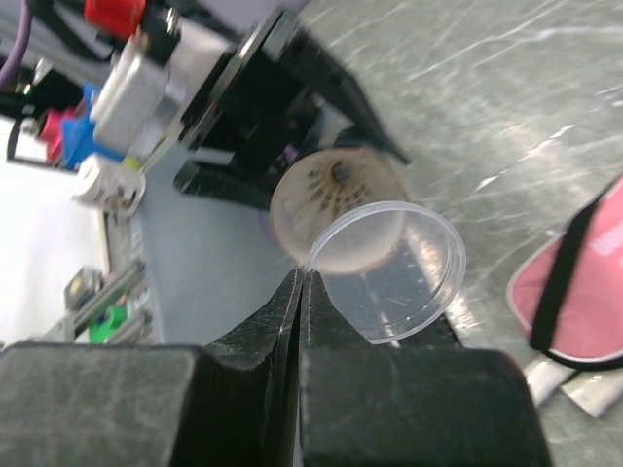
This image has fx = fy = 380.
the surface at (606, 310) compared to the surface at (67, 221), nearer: the surface at (606, 310)
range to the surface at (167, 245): 30.5 inches
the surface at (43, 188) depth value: 96.7 inches
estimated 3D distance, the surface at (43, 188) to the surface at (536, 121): 113.6 inches
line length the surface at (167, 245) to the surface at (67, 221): 85.7 inches
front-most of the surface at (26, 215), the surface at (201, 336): the surface at (201, 336)
